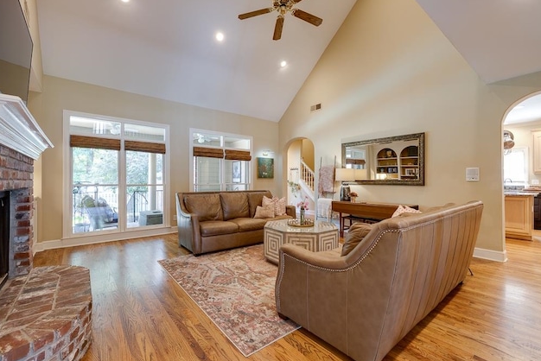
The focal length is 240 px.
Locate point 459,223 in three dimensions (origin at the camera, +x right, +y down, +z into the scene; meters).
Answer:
(1.59, 0.36, 2.05)

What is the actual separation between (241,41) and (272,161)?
11.2 ft

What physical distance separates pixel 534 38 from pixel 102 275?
5.79 m

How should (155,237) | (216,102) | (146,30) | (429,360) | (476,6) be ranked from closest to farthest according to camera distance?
(429,360)
(476,6)
(146,30)
(155,237)
(216,102)

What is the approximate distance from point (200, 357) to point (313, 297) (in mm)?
877

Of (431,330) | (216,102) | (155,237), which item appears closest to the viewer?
(431,330)

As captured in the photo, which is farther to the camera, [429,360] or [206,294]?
[206,294]

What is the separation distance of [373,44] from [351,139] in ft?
6.45

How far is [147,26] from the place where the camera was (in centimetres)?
414

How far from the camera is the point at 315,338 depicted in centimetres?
184

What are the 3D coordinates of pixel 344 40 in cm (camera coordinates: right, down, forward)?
(169, -322, 558)

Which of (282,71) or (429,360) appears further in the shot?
(282,71)

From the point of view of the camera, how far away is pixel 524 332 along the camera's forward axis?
1948 mm

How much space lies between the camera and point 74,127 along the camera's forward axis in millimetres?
4469

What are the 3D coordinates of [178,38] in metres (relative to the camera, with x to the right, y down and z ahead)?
(-1.70, -2.63, 4.49)

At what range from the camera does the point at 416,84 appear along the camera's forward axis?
4401mm

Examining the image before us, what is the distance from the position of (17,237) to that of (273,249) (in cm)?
272

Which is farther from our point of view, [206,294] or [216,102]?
[216,102]

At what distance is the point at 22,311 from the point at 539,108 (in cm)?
842

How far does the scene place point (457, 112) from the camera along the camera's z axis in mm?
3945

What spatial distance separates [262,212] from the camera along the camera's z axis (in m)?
4.81

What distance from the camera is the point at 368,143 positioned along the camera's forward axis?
16.8ft

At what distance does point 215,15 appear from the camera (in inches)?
171
